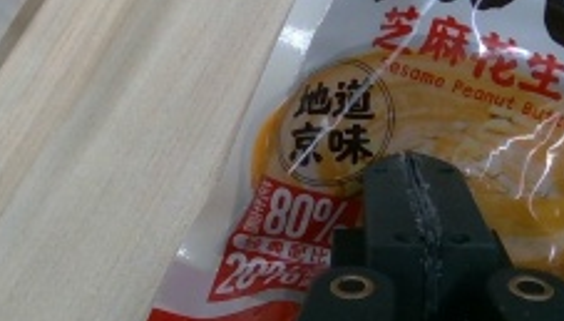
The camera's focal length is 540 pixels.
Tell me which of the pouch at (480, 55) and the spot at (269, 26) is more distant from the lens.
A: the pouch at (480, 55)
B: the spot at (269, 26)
B
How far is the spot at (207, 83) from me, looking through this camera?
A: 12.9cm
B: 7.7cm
A
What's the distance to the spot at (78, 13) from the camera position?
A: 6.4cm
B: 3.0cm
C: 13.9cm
C
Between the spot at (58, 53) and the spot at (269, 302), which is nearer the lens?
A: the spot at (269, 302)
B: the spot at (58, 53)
A
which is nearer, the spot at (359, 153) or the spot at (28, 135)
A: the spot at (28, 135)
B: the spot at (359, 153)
B
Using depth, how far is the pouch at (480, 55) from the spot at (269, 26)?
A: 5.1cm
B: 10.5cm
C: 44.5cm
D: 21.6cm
A
